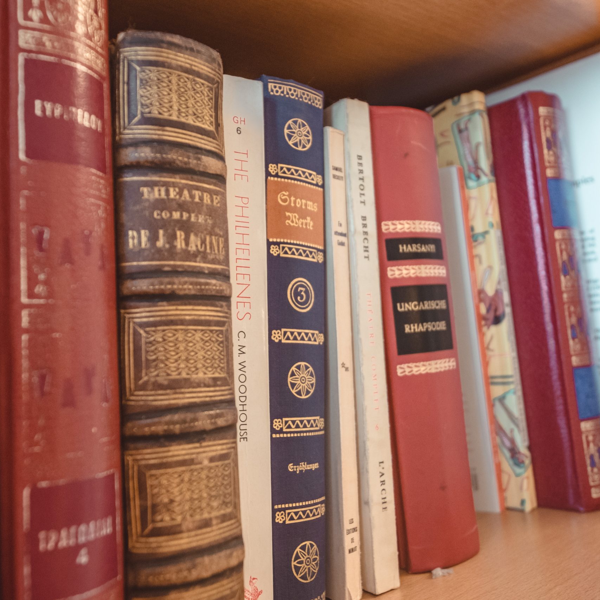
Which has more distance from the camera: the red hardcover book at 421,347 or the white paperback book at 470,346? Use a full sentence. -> Of the white paperback book at 470,346 and the red hardcover book at 421,347, the one with the larger depth is the white paperback book.
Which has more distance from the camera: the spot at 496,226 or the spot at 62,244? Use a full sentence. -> Of the spot at 62,244 and the spot at 496,226, the one with the larger depth is the spot at 496,226.
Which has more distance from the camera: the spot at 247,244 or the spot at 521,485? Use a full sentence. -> Of the spot at 521,485 and the spot at 247,244, the one with the larger depth is the spot at 521,485.
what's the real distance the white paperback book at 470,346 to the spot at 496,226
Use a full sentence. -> distance from the white paperback book at 470,346 to the spot at 496,226 is roughly 2.5 inches
